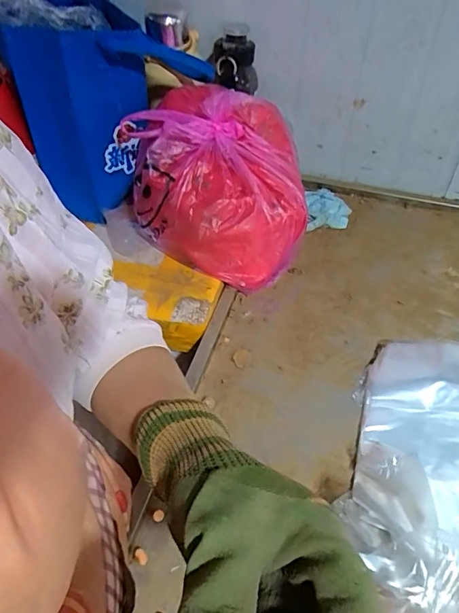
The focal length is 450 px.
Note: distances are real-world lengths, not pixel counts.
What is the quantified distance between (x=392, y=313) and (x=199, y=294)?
0.966ft

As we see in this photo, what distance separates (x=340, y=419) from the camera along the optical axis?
56.9 cm

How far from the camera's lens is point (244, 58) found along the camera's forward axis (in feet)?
2.46

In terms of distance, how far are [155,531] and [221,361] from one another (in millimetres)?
227

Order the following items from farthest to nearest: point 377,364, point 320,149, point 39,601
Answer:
point 320,149 > point 377,364 > point 39,601

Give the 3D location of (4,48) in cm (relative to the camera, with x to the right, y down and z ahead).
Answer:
(-32.9, -37.7, 65.7)

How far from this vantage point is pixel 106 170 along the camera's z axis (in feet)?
2.46

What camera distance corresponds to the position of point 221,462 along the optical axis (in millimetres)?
233

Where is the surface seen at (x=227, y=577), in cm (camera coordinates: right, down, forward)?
(-0.1, 10.9, 18.1)

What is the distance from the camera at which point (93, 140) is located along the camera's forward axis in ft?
2.31

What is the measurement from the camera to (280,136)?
2.272 feet

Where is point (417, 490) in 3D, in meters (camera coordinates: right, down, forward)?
(0.190, 0.186, 0.456)

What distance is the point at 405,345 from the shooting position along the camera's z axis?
603 millimetres

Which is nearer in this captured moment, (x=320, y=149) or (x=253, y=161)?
(x=253, y=161)

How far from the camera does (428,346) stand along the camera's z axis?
1.911 ft

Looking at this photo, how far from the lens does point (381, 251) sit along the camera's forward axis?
77.3 cm

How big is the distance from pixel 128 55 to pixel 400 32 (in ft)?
1.33

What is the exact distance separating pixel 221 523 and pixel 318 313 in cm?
51.6

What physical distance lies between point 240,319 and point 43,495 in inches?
18.37

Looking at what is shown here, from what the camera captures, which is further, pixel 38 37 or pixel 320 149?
pixel 320 149

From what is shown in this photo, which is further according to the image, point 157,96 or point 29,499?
point 157,96

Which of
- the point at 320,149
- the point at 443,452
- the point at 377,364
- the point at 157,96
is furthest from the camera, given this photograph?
the point at 320,149

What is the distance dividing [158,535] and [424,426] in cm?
32.7
